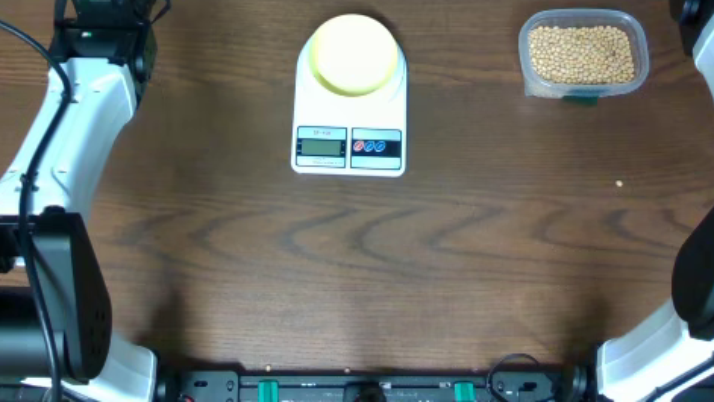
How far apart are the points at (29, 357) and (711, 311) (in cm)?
45.8
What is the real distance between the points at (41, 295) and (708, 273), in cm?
44.5
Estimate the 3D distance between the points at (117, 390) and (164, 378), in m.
0.10
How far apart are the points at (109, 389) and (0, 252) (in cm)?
18.0
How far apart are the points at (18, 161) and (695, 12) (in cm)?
56.4
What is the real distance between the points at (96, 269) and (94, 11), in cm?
25.4
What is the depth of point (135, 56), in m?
0.62
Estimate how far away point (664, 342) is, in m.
0.56
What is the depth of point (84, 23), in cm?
63.8
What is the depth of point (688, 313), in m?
0.49
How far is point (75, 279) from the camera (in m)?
0.44
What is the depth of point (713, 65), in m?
0.56
